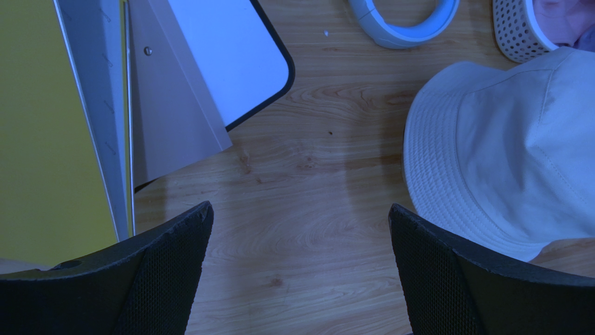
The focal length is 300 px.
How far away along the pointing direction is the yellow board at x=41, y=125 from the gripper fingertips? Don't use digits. Ten centimetres.
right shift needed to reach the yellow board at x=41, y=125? No.
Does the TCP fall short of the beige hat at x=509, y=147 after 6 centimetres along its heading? Yes.
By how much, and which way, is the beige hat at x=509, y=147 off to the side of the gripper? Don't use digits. Right nineteen centimetres.
